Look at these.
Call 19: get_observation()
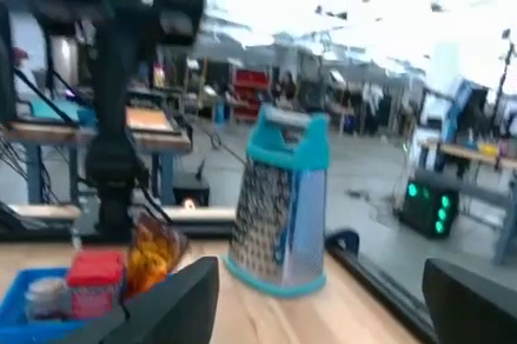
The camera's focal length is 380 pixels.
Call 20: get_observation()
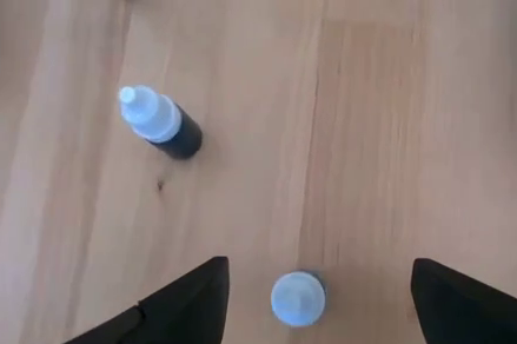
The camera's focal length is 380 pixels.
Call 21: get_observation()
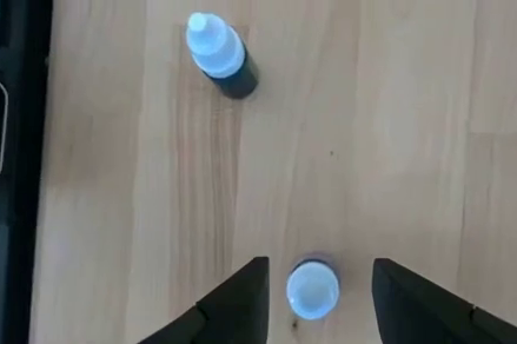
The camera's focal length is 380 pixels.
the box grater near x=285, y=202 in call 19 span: 0.250 m
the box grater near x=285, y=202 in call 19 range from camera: 0.515 m
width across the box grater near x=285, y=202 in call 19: 0.129 m
